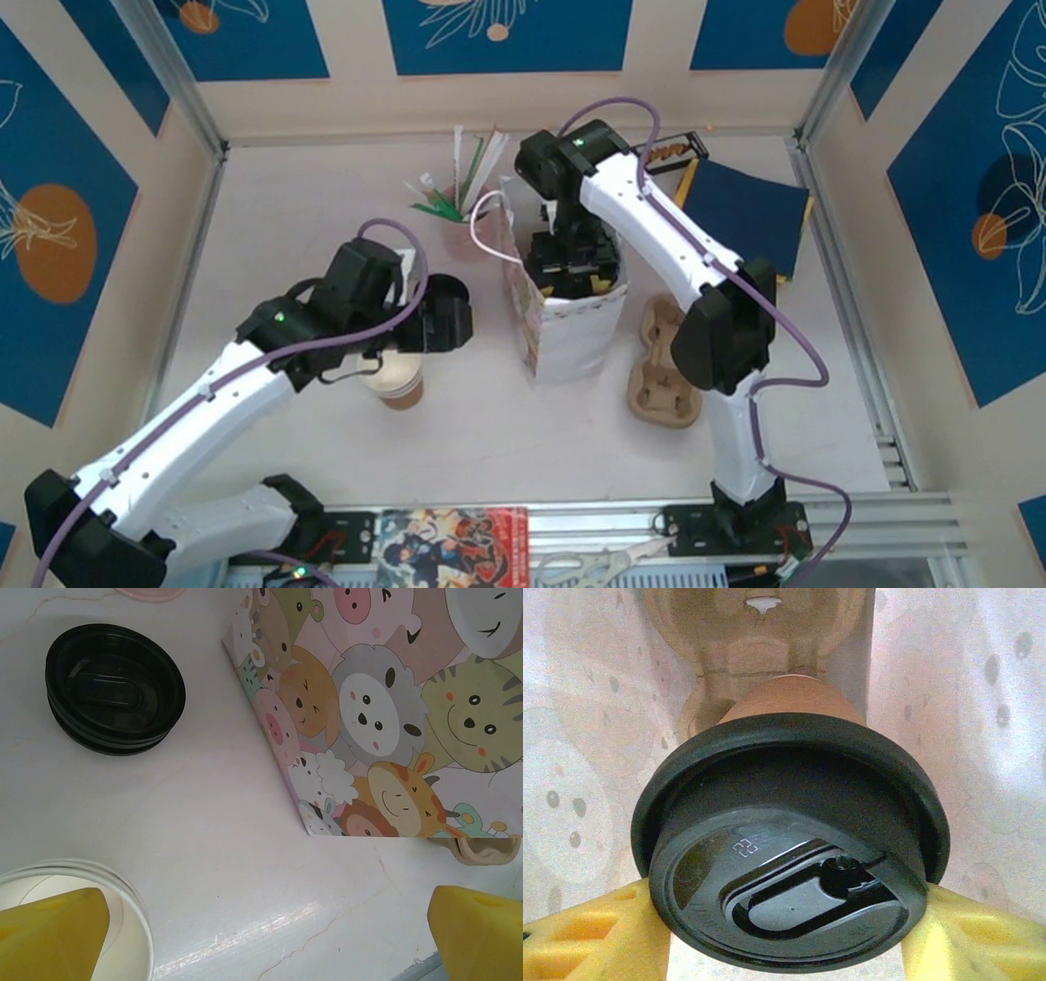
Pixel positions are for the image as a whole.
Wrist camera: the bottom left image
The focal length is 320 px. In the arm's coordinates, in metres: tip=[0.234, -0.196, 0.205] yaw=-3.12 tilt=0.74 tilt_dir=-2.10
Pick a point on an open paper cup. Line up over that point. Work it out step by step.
Open paper cup: at (38, 884)
Going straight down, the gripper lands at: (170, 861)
Offset right in the image ≈ -0.087 m
Offset up in the image ≈ -0.010 m
Image right, in the arm's axes = (cos(yaw), sin(yaw)) = (cos(-3.12), sin(-3.12)) = (-1.000, -0.022)
Image up, in the arm's axes = (-sin(yaw), cos(yaw)) = (0.022, -1.000)
Move = offset right × image right + offset up × image up = -0.087 × (-1.000, -0.022) + (-0.010) × (0.022, -1.000) = (0.087, 0.012) m
New position = tip + move = (0.234, -0.196) + (0.087, 0.012) = (0.321, -0.184) m
Length of the move = √(0.087² + 0.012²) = 0.088 m
Lined up before moving (within 0.02 m)? 0.088 ≥ 0.02, so no
